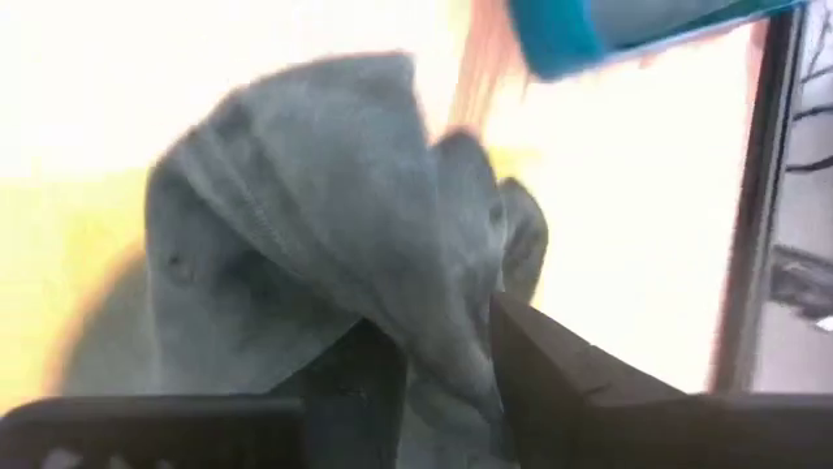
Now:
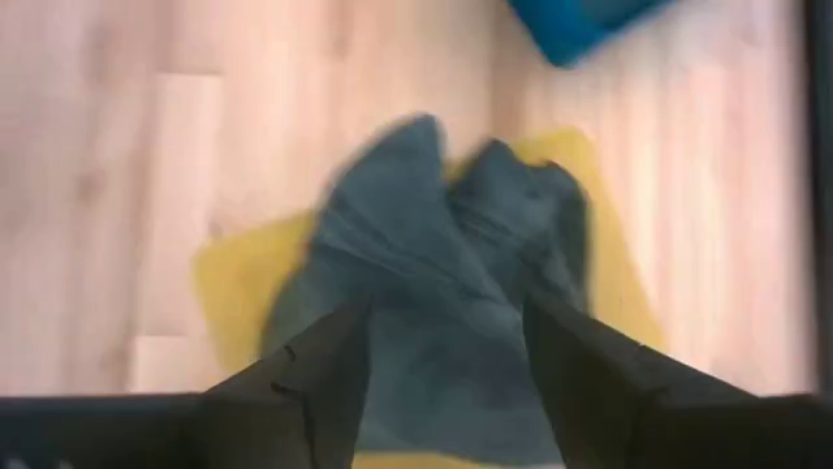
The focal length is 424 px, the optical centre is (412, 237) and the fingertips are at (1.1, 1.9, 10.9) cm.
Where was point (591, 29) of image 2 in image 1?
[600, 46]
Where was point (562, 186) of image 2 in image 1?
[526, 213]
